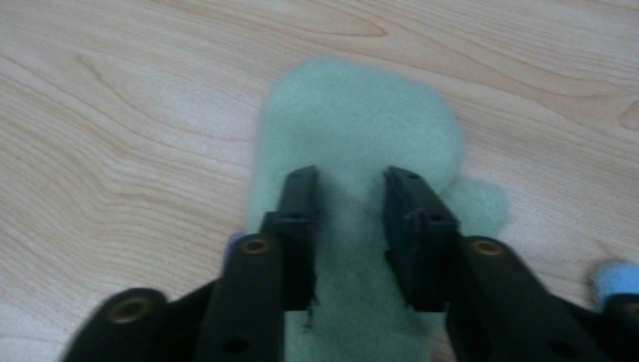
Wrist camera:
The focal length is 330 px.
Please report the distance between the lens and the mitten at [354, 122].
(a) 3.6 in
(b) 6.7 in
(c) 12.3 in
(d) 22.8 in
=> a
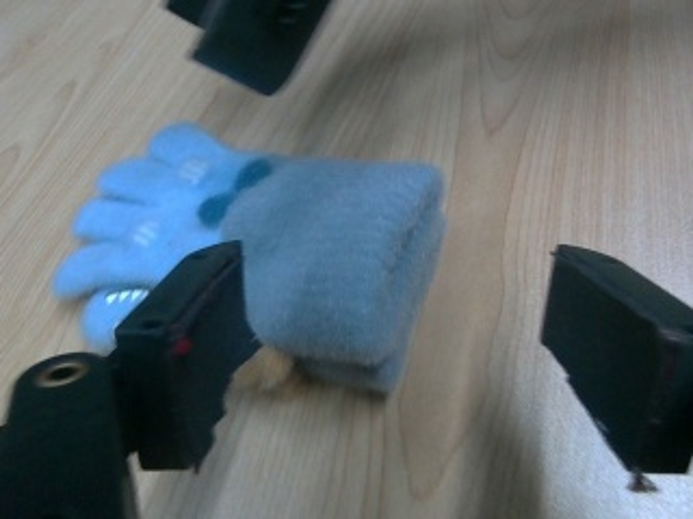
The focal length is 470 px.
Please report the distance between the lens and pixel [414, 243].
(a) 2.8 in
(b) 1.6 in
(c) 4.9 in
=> c
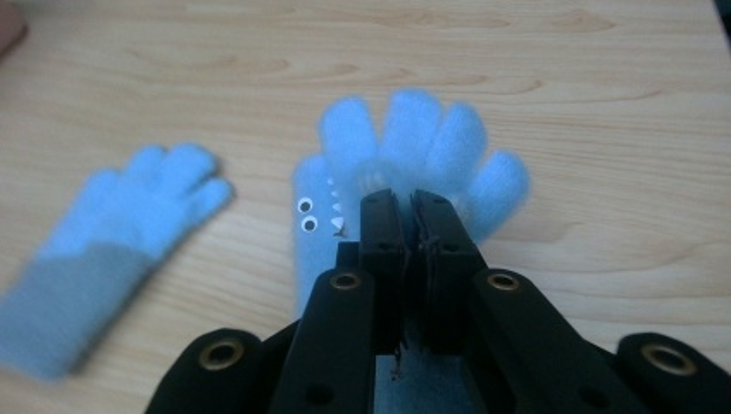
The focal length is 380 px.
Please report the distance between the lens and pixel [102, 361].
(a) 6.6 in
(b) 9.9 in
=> a
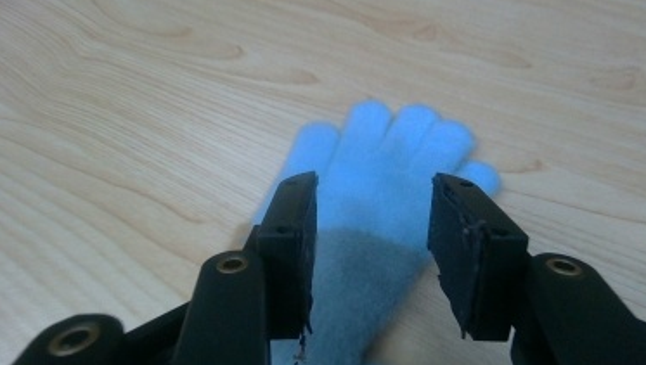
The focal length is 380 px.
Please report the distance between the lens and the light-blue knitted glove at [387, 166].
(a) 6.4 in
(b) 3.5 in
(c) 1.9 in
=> a
